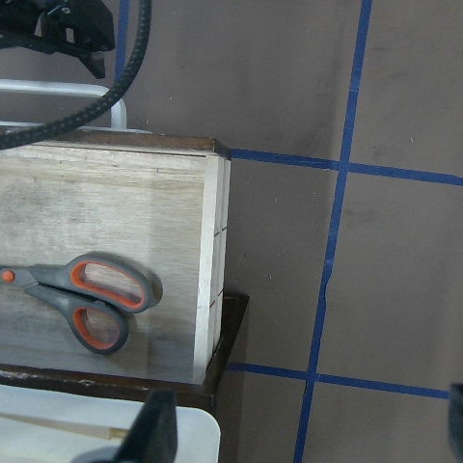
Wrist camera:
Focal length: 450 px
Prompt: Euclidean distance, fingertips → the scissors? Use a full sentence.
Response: The distance separating the scissors from the fingertips is 261 millimetres.

